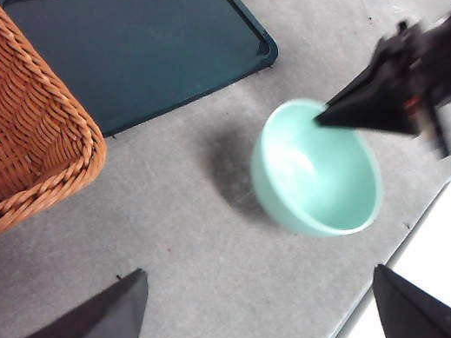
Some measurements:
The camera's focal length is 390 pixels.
**Question:** Test item: indicate whether the dark tray @ x=143, y=43 is located left or right of the gripper.
**Answer:** left

**Question:** In the robot's wrist image, does the tool tip move up or down to aim at the dark tray @ x=143, y=43?
**Answer:** up

**Question:** Checking: how far is the dark tray @ x=143, y=43 from my camera right now in cm?
**Answer:** 40

